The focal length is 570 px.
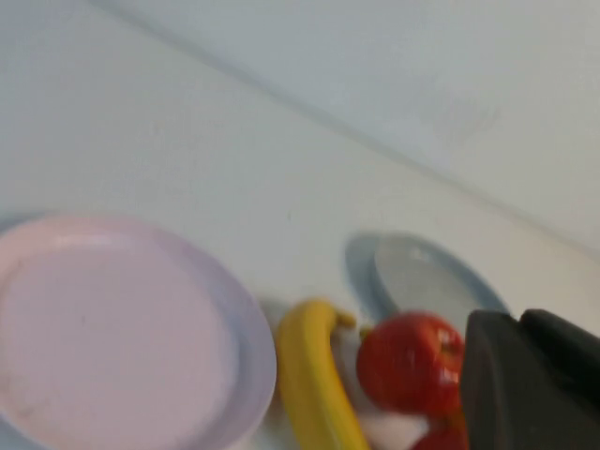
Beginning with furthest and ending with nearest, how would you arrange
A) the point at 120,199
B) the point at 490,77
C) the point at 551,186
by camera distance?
the point at 551,186, the point at 490,77, the point at 120,199

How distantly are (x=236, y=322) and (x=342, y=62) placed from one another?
0.419 metres

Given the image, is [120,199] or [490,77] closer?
[120,199]

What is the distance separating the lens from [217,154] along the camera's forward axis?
59.7 cm

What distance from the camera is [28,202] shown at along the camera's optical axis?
402 millimetres

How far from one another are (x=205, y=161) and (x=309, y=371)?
293mm

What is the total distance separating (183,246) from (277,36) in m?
0.350

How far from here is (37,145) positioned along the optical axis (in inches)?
17.83

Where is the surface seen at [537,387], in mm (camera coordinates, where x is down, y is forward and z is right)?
(21, 80, 34)

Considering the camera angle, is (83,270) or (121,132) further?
(121,132)

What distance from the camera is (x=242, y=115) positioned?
2.291 ft

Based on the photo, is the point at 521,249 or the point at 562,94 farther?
the point at 521,249

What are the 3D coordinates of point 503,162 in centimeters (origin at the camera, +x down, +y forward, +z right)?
(-10.9, 83.0, 30.0)

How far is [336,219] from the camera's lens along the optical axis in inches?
24.98

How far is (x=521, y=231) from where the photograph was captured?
944 millimetres

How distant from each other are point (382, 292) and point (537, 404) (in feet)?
1.579

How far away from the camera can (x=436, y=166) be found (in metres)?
0.823

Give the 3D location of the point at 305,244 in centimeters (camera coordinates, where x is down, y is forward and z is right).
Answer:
(0.6, 56.3, 0.8)

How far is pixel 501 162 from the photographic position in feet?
2.721

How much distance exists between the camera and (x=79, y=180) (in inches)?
17.73

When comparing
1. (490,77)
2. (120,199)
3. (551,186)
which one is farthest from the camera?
(551,186)

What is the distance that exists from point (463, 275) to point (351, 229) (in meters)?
0.147

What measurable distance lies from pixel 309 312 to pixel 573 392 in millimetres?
319
